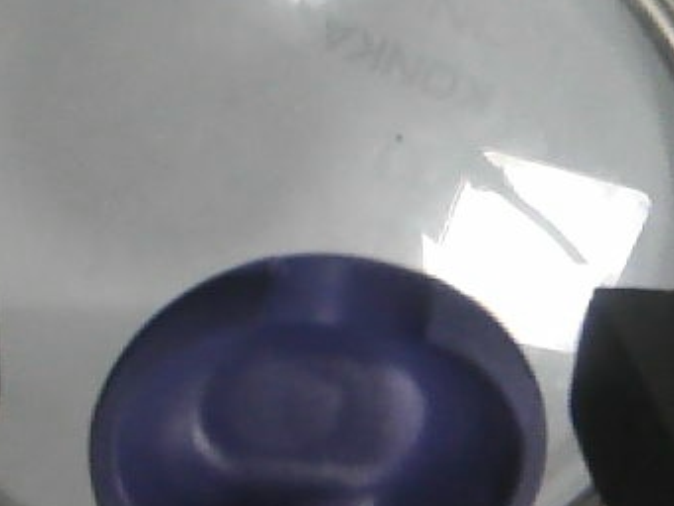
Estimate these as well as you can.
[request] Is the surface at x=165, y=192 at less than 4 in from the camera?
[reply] No
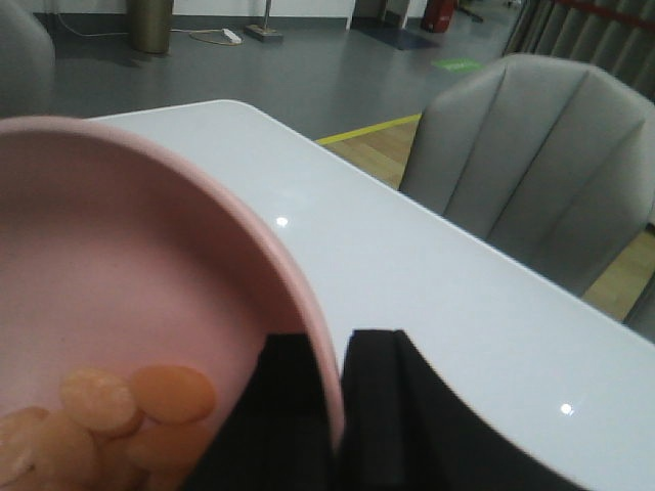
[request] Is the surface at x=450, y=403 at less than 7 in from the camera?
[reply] Yes
